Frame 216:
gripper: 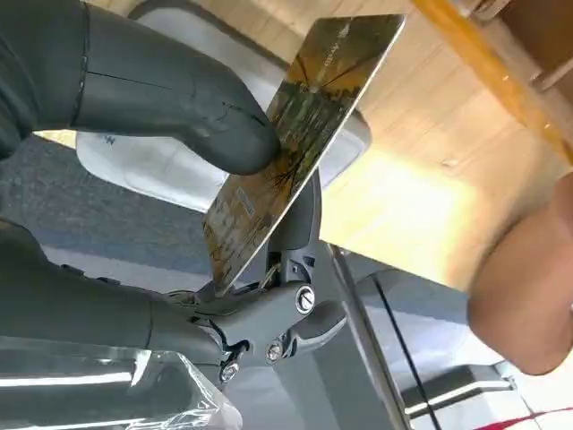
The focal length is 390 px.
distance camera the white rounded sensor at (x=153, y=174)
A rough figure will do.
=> Approx. 7 in
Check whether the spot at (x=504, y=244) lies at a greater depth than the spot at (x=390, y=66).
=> Yes
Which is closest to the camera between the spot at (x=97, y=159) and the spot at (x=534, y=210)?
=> The spot at (x=97, y=159)
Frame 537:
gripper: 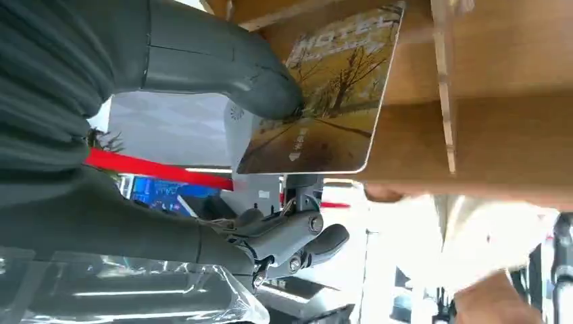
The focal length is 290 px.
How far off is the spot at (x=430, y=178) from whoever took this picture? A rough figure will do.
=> Approx. 8 in
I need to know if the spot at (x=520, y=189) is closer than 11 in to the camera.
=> Yes
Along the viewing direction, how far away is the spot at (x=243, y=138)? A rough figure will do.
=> Approx. 47 in
